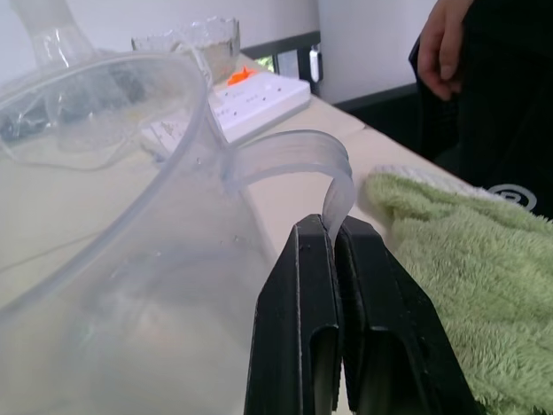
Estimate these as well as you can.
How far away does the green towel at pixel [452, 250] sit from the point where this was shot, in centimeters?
17.2cm
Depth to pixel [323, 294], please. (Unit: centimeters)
6.3cm
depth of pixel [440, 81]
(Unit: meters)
0.416m
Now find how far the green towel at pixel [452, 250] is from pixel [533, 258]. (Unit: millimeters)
32mm
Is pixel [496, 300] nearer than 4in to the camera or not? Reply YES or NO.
NO
